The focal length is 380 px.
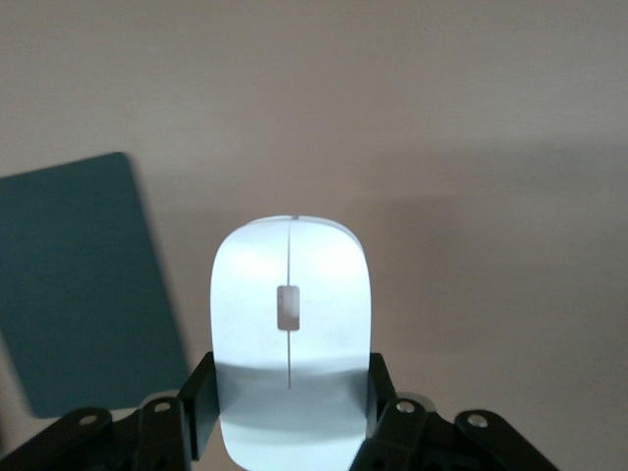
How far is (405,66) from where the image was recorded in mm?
245

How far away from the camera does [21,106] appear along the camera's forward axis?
0.273 meters

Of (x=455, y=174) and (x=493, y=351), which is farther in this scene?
(x=493, y=351)

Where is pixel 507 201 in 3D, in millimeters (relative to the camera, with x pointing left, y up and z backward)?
(-130, 26, -257)

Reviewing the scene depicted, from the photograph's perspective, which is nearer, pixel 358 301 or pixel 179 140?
pixel 358 301

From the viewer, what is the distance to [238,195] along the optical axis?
273 mm

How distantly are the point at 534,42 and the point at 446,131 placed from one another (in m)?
0.073

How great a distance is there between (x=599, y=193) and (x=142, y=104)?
1.040ft

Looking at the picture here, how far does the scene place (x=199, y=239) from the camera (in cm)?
28.3

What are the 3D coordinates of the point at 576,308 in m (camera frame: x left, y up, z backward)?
(-0.185, -0.049, -0.269)

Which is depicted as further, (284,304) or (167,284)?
(167,284)

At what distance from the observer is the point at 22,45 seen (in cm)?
26.3

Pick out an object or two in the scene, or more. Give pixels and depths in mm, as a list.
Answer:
- white mouse (290,333): 127 mm

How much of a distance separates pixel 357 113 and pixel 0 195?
0.275 metres

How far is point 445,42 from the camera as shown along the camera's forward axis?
0.785 ft

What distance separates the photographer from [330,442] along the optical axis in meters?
0.139

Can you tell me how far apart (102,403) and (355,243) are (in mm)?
312

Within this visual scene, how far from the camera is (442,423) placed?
4.50 inches
